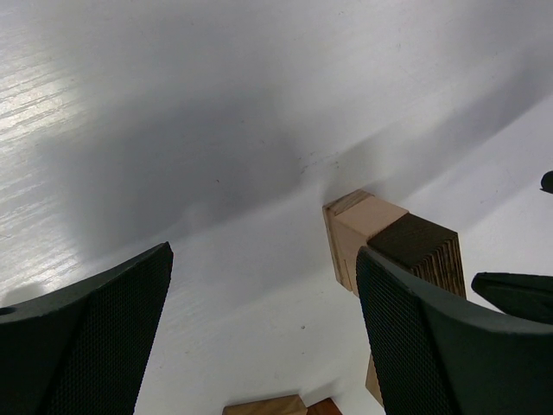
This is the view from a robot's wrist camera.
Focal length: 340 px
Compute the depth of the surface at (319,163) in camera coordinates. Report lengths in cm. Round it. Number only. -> 20
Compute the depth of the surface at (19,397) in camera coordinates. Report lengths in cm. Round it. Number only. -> 7
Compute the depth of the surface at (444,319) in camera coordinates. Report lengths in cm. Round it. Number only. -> 7
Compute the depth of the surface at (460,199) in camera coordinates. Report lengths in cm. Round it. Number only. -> 26
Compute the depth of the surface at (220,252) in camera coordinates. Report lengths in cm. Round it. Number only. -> 19
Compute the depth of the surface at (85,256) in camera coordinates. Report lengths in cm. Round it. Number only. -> 16
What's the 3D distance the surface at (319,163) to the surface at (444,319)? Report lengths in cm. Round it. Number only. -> 13
